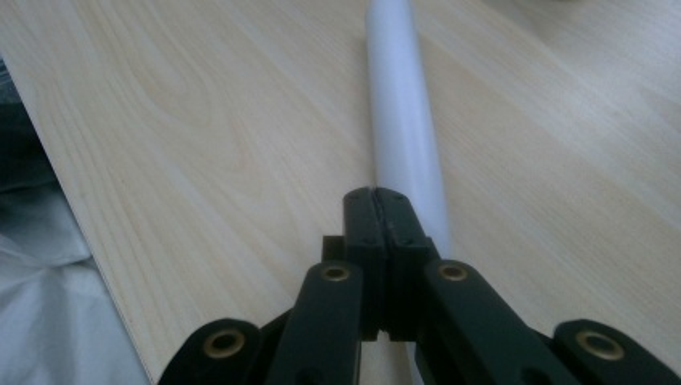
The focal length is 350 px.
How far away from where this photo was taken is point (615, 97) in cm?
18.0

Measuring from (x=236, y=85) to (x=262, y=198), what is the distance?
66 millimetres

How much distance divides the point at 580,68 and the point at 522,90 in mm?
41

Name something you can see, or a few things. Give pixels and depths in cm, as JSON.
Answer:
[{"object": "tube", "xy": [400, 105], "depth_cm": 14.5}]

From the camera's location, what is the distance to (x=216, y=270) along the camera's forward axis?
131 mm

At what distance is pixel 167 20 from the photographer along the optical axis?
19.7 cm

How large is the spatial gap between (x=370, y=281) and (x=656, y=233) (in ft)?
0.469

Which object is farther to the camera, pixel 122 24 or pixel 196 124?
pixel 122 24

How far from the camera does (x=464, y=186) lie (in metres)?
0.152

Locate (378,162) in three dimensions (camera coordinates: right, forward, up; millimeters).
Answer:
(15, 138, 12)

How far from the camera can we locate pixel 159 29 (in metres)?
0.193

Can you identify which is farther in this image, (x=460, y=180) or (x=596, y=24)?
(x=596, y=24)

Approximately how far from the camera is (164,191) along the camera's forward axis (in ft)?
0.478

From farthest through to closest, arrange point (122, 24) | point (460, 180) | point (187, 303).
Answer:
1. point (122, 24)
2. point (460, 180)
3. point (187, 303)

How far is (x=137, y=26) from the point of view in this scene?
0.636 feet

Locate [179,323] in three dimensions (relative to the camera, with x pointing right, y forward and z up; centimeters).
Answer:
(-5.6, 12.1, -4.6)

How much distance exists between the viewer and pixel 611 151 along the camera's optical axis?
6.44 inches

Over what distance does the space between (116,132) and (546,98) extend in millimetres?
211
